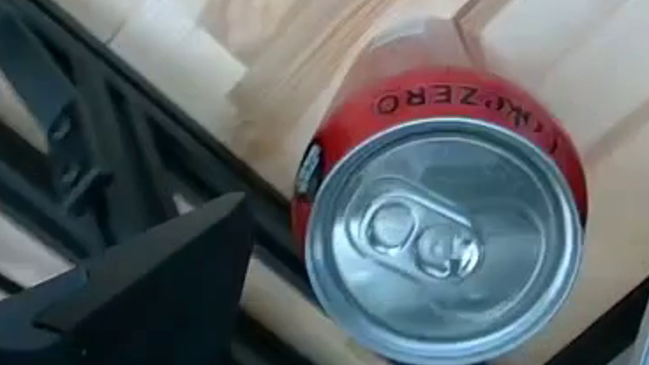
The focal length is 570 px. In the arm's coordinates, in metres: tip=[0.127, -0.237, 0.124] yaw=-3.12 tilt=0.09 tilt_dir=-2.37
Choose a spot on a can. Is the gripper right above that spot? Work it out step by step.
Can: pixel (441, 200)
Where the gripper would land: (456, 208)
Gap right in the picture ≈ -0.003 m
Gap up in the picture ≈ 0.002 m
Picture right, in the arm's axes = (cos(yaw), sin(yaw)) = (cos(-3.12), sin(-3.12)) = (-1.000, -0.022)
Picture up, in the arm's axes = (-sin(yaw), cos(yaw)) = (0.022, -1.000)
Move = gap right · picture right + gap up · picture up = -0.003 · (-1.000, -0.022) + 0.002 · (0.022, -1.000) = (0.003, -0.002) m
New position = tip + move = (0.127, -0.237) + (0.003, -0.002) = (0.130, -0.239) m
Length of the move = √(0.003² + (-0.002)²) = 0.004 m
Lined up (within 0.02 m)? 0.004 < 0.02, so yes
